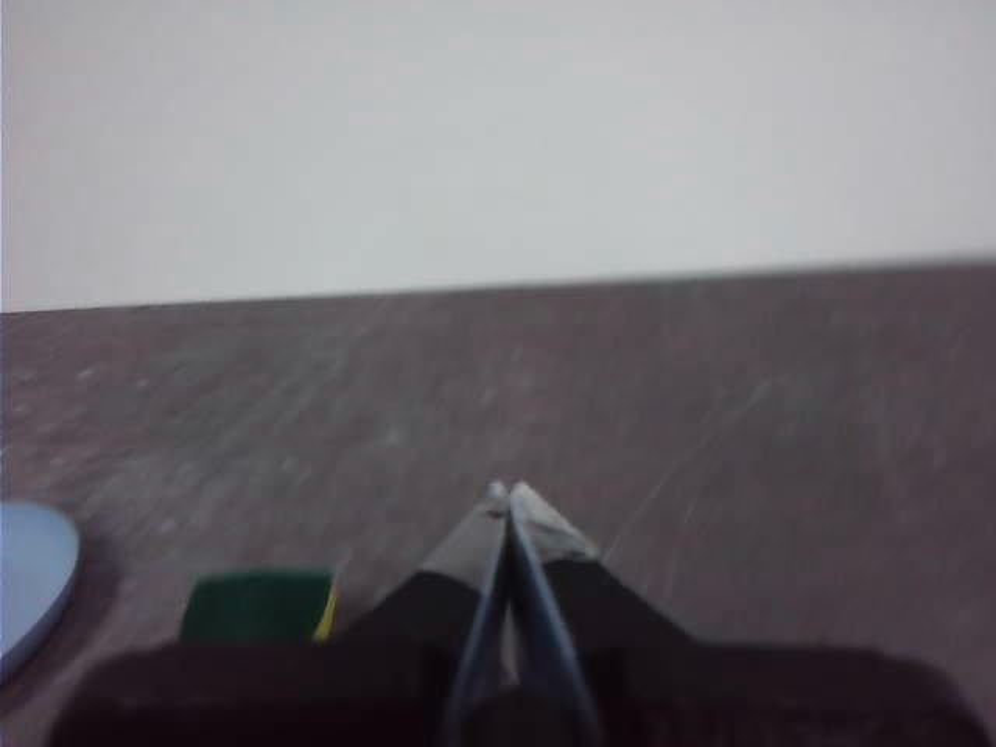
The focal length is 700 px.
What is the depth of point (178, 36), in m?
0.727
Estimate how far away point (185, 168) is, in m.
0.787
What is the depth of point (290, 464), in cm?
49.4
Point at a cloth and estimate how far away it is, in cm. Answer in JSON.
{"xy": [256, 603], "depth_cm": 32.4}
